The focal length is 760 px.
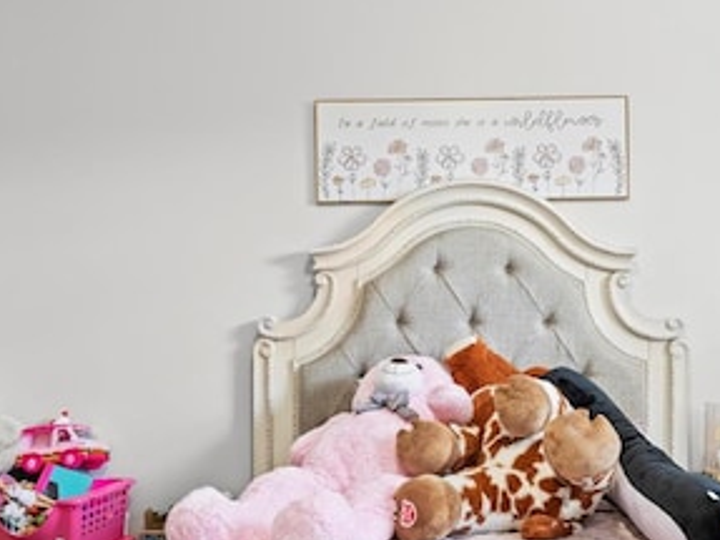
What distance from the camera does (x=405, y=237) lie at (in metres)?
2.54

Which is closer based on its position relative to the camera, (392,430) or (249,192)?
(392,430)

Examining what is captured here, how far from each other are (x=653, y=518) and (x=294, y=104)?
5.97 feet

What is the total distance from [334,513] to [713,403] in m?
1.45

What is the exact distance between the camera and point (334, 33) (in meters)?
2.74

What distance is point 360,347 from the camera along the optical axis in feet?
8.17

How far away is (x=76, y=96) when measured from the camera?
285 centimetres

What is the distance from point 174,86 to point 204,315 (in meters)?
0.79

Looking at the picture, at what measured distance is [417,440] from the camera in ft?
6.39

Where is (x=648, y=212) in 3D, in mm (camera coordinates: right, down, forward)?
(987, -196, 2516)

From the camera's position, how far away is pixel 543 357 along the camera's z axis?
242 centimetres

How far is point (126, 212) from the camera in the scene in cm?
279

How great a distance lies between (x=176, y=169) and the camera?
9.12 ft

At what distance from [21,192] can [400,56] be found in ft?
4.52

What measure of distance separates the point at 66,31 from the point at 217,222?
2.72 ft

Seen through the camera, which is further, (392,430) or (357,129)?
(357,129)

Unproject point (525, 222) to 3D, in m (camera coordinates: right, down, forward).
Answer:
(0.55, -0.15, 2.50)

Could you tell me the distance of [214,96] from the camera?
2.78 metres

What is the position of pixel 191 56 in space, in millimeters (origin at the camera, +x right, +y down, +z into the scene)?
(-549, -713, 2808)

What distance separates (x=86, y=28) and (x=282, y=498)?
183 cm

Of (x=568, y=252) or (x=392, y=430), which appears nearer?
(x=392, y=430)
